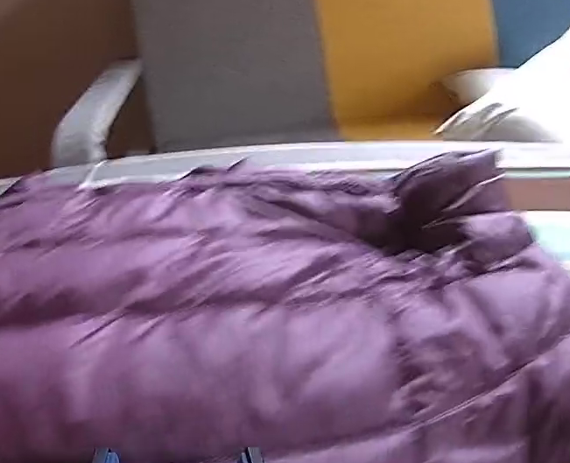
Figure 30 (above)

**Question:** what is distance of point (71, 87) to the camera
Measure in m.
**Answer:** Looks like 1.418 metres.

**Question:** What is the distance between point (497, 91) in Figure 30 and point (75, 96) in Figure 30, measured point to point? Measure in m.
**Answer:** About 1.136 metres, straight-line.

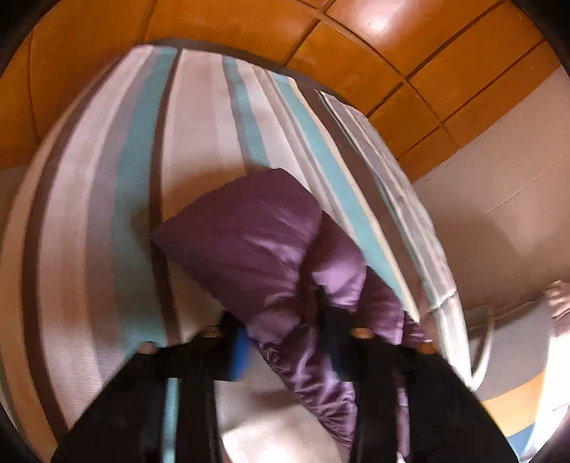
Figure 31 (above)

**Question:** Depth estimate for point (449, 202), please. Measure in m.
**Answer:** That's 1.051 metres.

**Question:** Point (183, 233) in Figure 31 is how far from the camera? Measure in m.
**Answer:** 0.089 metres from the camera.

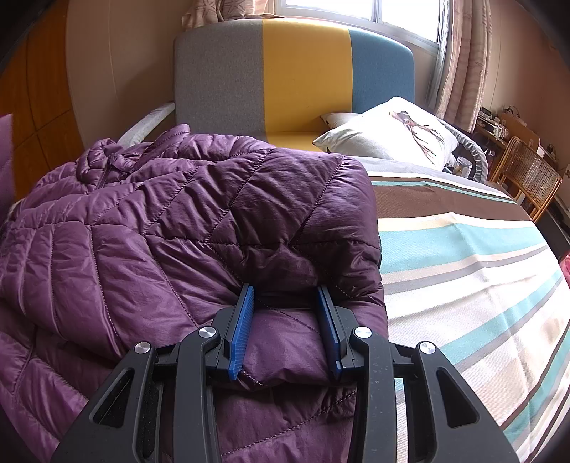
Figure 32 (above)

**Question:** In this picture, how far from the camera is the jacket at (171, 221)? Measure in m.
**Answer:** That's 0.133 metres.

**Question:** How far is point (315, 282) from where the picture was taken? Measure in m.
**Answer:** It's about 0.120 metres away.

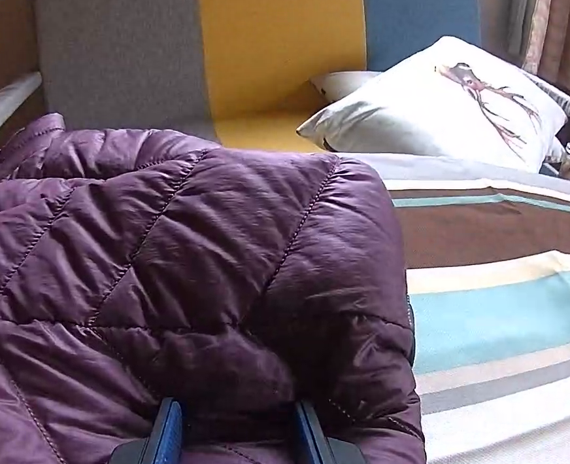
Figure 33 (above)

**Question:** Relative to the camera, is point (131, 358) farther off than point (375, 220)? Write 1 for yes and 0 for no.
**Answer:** 0

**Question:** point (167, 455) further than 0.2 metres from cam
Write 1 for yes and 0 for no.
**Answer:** 0

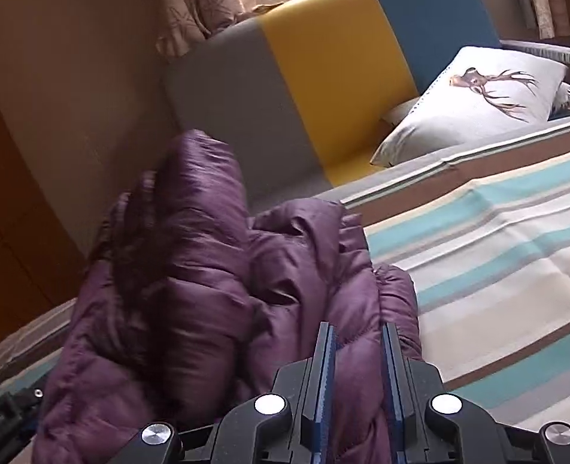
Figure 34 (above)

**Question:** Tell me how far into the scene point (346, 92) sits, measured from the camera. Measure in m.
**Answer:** It's about 1.099 metres away.

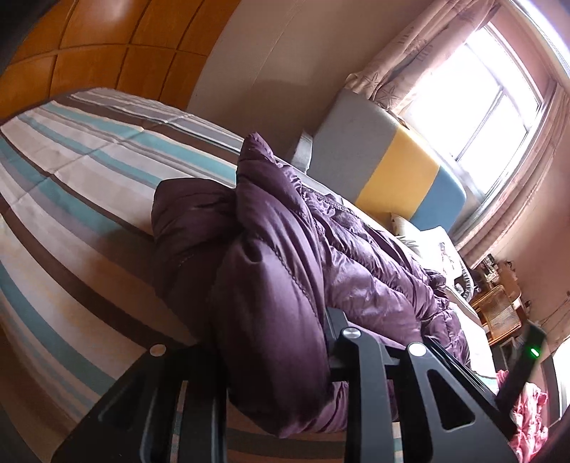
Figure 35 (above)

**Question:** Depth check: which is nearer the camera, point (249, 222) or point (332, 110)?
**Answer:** The closer one is point (249, 222).

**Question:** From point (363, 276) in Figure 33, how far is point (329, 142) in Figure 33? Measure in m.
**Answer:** About 0.482 metres, straight-line.

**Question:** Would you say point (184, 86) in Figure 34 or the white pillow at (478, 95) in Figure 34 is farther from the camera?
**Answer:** It's point (184, 86) in Figure 34.

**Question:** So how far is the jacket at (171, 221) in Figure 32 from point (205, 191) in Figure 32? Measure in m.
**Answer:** roughly 0.032 metres

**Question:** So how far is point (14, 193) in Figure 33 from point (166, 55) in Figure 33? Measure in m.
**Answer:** The distance is about 0.773 metres.

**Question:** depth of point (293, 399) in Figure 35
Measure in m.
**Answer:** Approximately 0.063 metres.

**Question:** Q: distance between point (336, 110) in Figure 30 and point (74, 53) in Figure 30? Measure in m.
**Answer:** Roughly 0.765 metres.

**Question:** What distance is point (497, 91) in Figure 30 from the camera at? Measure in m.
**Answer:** That's 0.772 metres.

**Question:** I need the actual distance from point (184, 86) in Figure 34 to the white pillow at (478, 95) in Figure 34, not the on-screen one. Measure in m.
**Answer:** 0.894 metres or so.

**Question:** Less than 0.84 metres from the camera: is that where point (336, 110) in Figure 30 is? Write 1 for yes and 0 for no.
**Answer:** 0

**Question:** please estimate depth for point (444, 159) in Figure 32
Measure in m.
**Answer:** Its depth is about 0.553 metres.

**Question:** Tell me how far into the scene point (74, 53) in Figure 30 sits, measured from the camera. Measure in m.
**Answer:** Point (74, 53) in Figure 30 sits about 1.376 metres away.

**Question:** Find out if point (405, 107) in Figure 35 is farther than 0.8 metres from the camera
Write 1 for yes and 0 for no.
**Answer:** 1

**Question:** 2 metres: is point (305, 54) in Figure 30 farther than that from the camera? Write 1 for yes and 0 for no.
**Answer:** 0

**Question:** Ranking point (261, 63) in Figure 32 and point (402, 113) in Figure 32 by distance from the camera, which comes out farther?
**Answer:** Farther: point (261, 63) in Figure 32

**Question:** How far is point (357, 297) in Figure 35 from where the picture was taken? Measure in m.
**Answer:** About 0.165 metres from the camera.

